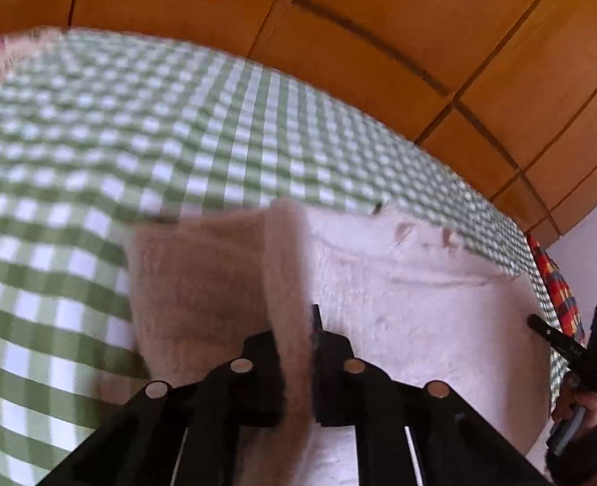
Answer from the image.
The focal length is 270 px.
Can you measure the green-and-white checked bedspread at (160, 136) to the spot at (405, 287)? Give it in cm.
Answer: 22.8
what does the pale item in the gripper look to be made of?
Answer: soft, fuzzy fabric
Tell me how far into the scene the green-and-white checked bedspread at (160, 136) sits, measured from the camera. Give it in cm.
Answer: 18.6
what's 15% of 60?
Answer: 9
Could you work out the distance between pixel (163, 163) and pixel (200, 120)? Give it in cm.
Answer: 7.6
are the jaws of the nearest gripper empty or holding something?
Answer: holding a fold of cloth
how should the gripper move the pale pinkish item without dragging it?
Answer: Keep a firm pinch on the raised fold and lift it slowly straight up before moving sideways.
